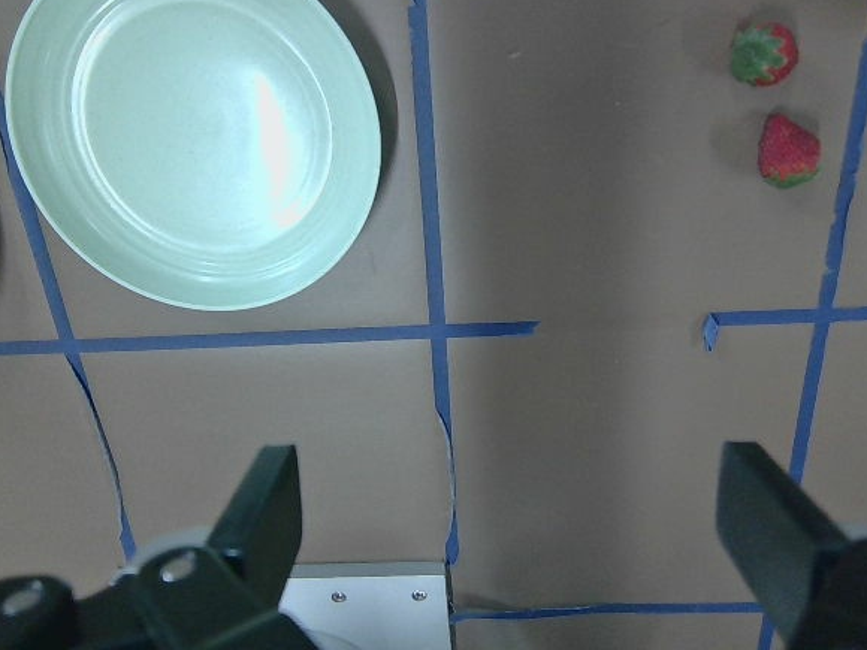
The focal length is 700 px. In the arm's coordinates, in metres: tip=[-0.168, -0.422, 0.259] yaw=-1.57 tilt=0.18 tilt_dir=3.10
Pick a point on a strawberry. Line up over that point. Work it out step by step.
Strawberry: at (763, 48)
Spot straight below the gripper: (489, 184)
Gap right in the picture ≈ 0.134 m
Gap up in the picture ≈ 0.073 m
Picture right, in the arm's axes = (cos(yaw), sin(yaw)) = (cos(-1.57), sin(-1.57)) = (0.001, -1.000)
Picture up, in the arm's axes = (-sin(yaw), cos(yaw)) = (1.000, 0.001)
Move = gap right × picture right + gap up × picture up = 0.134 × (0.001, -1.000) + 0.073 × (1.000, 0.001) = (0.073, -0.134) m
Goal = tip + move = (-0.168, -0.422) + (0.073, -0.134) = (-0.095, -0.556) m
Length of the move = √(0.073² + (-0.134)²) = 0.153 m
Lined up to begin with (within 0.02 m)? 0.153 ≥ 0.02, so no
